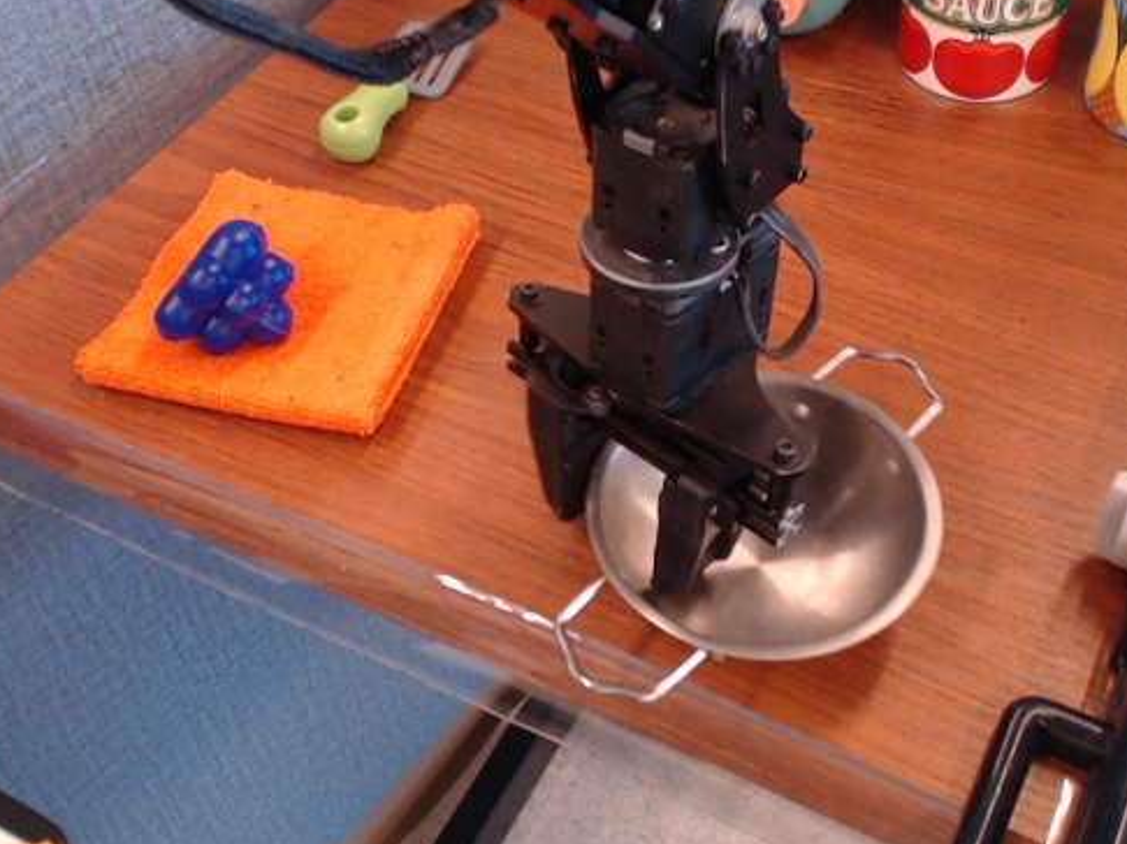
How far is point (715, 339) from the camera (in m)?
0.37
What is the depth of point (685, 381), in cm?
36.5
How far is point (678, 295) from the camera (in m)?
0.34
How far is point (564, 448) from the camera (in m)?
0.40
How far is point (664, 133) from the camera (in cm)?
31.9
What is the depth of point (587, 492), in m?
0.42
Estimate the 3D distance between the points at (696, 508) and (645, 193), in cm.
8.7
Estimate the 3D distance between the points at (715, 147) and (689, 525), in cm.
10.5
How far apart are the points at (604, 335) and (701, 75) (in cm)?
9.0
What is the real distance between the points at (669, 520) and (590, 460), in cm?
4.8
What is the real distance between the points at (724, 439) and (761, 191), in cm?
6.5
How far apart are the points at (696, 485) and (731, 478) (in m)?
0.009
